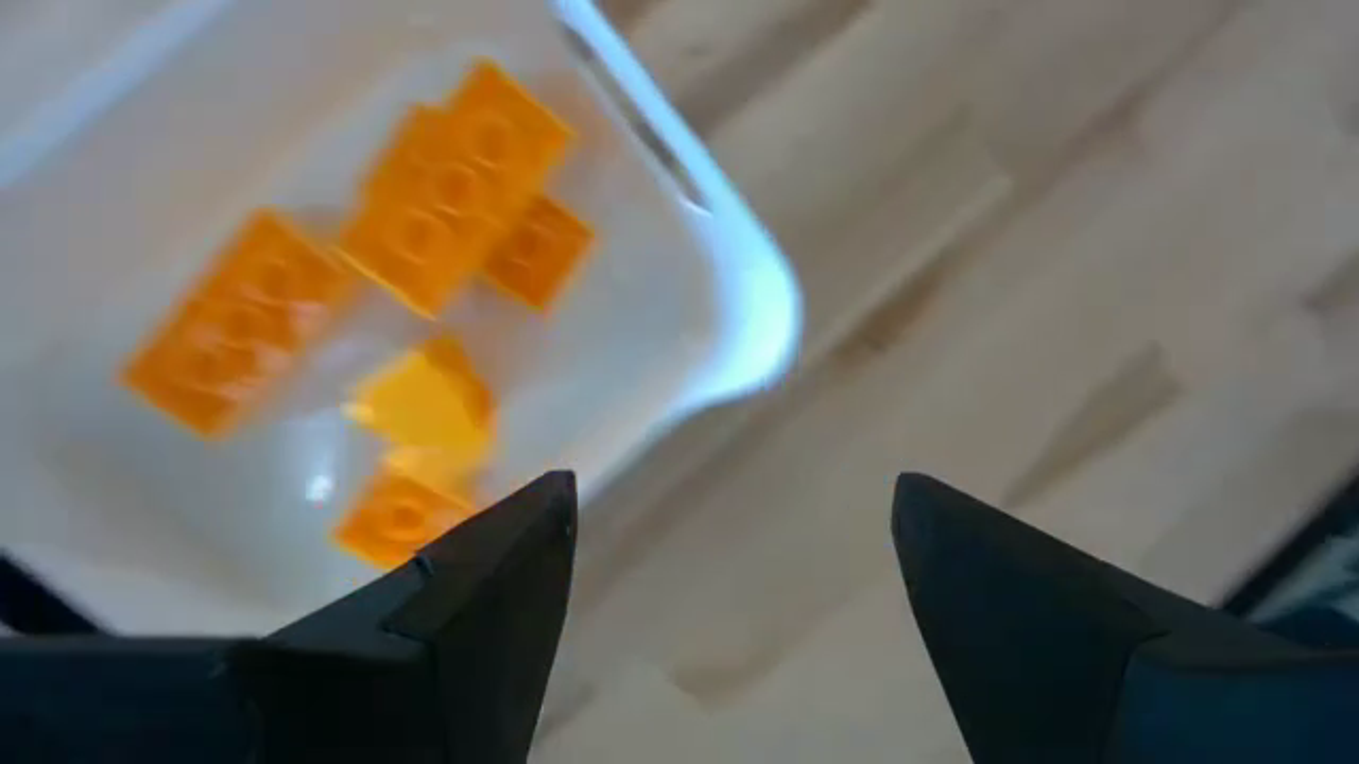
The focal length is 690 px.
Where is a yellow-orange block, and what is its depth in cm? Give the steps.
Pixel: (404, 512)
Endpoints: (372, 563), (428, 488)
Size in the image = √((428 − 372)² + (563 − 488)²) = 94 px
Physical size ≈ 3.1 cm
Distance = focal length × physical size ÷ size in the image = 690 × 3.1 ÷ 94 = 22.8 cm
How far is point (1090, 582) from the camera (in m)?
0.071
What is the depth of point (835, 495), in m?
0.282
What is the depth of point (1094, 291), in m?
0.288
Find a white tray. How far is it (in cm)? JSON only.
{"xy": [173, 527], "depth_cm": 22.7}
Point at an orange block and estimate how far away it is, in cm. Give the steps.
Pixel: (277, 287)
Endpoints: (170, 412), (314, 242)
Size in the image = √((314 − 170)² + (412 − 242)²) = 223 px
Physical size ≈ 6.8 cm
Distance = focal length × physical size ÷ size in the image = 690 × 6.8 ÷ 223 = 21.0 cm
